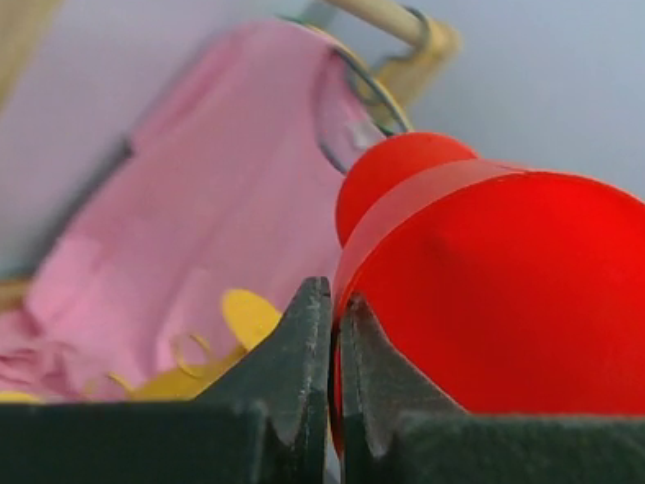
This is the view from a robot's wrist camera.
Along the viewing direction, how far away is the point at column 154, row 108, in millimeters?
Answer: 821 mm.
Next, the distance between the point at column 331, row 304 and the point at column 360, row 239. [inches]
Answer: 0.8 in.
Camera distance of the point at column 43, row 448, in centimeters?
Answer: 3.3 cm.
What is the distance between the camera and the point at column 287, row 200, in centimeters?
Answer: 73.4 cm.
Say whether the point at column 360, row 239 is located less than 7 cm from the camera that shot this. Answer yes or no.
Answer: No.
